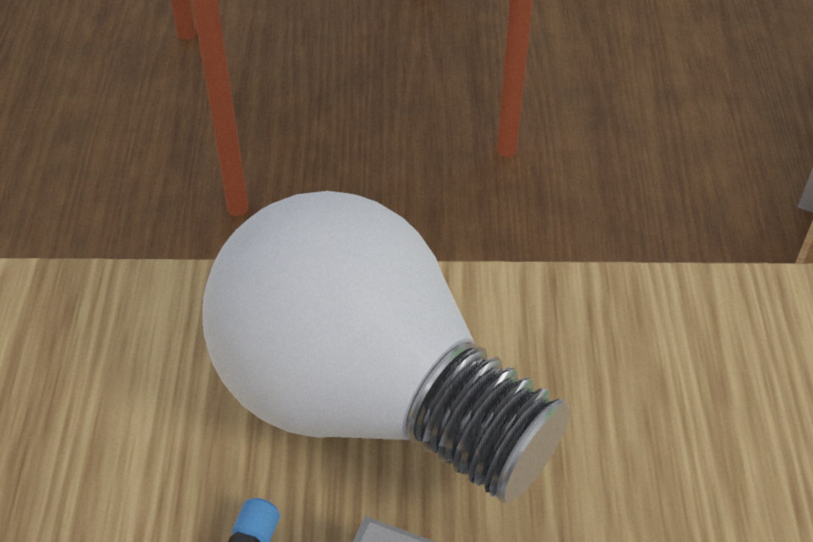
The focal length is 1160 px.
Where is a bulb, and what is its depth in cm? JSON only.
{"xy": [367, 342], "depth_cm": 24.0}
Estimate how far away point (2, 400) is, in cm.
28.4
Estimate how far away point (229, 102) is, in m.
1.382
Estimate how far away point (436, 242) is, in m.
1.500
